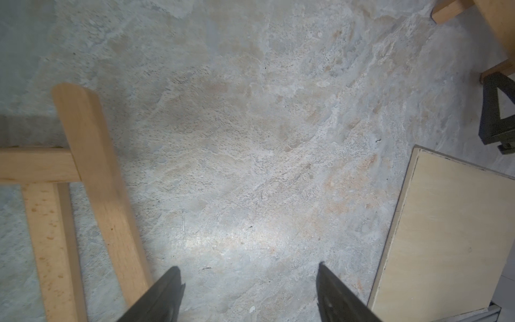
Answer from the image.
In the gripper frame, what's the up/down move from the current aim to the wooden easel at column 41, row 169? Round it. In the wrist camera image, the vertical offset of the wooden easel at column 41, row 169 from the gripper's pointing line is 4 cm up.
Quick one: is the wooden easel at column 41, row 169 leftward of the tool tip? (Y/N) Y.
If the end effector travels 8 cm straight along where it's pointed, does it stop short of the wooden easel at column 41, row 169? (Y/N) N.
